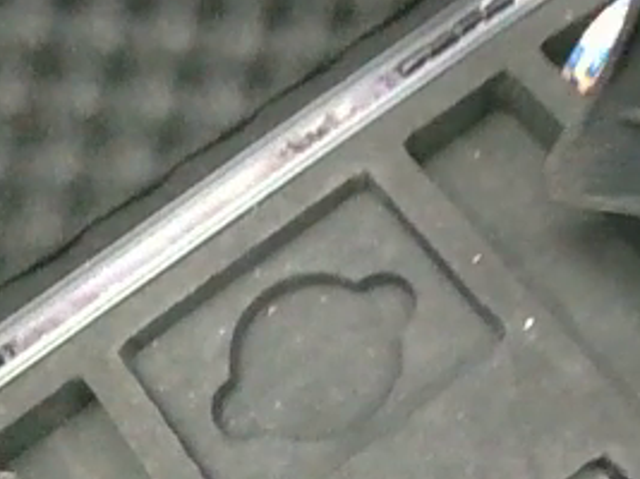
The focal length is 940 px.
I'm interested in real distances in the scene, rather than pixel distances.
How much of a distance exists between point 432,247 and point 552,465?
0.233 ft

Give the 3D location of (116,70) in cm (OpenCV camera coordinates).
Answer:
(-5.9, -4.8, 28.4)

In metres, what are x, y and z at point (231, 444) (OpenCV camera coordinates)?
(-0.026, 0.059, 0.267)

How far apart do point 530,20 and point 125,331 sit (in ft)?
0.506

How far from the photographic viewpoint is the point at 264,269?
0.287 m

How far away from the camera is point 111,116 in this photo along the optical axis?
0.286 metres

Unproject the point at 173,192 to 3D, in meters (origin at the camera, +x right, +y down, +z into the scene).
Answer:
(-0.044, -0.014, 0.293)

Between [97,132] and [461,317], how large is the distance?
0.120m

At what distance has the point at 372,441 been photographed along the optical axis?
26.1 centimetres

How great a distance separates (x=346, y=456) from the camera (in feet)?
0.854

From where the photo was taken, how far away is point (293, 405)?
0.910 feet

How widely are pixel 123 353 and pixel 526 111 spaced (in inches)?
5.57

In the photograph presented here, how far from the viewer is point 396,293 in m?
0.284

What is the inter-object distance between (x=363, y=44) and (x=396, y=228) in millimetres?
61

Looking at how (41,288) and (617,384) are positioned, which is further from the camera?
(41,288)

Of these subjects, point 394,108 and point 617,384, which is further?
point 394,108

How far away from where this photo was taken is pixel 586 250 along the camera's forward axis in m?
0.281

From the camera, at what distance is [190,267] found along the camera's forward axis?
280 millimetres

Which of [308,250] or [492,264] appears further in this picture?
[308,250]

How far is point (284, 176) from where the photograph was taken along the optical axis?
286 mm
